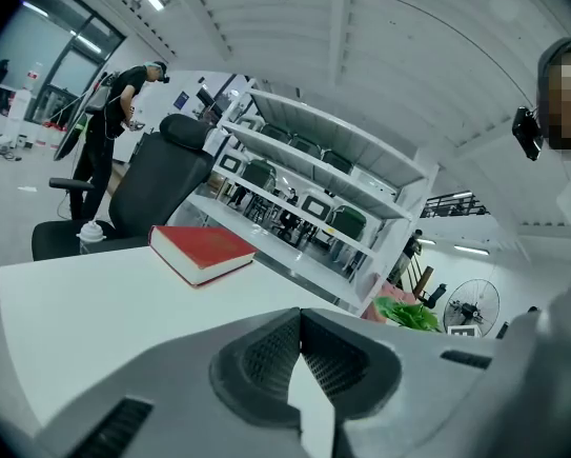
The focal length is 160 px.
1. At what distance from the camera does point (359, 166) appear, in feet?
5.5 feet
2. please estimate depth for point (241, 163)
[feet]
4.8 feet
3. How far back from the lens is point (256, 242), in feet?
4.2 feet
4. what is distance of point (345, 302) to the camera
[feet]
5.3 feet
5. Range to point (358, 277), in feet?
5.2 feet
6. Let me know the depth of point (396, 139). [feet]
6.1 feet
